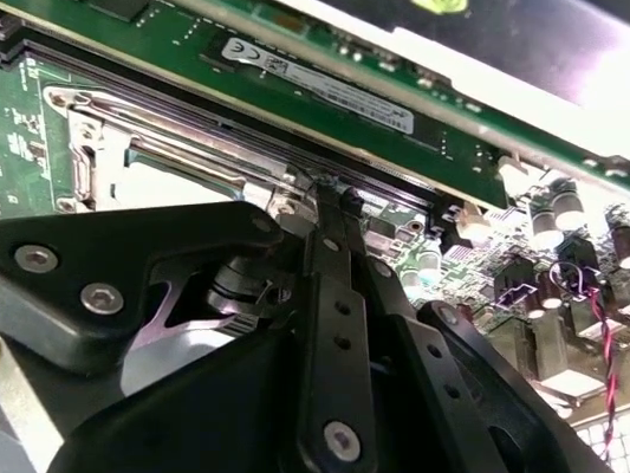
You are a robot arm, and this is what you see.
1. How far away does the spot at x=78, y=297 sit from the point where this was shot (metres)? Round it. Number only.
0.07
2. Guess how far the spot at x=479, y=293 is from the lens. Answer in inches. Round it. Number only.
7
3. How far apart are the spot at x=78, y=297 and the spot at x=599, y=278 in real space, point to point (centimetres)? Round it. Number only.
16
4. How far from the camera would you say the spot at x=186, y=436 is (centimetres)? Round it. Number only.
6
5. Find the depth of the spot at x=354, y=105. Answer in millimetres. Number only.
110
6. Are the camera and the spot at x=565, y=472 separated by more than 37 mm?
Yes
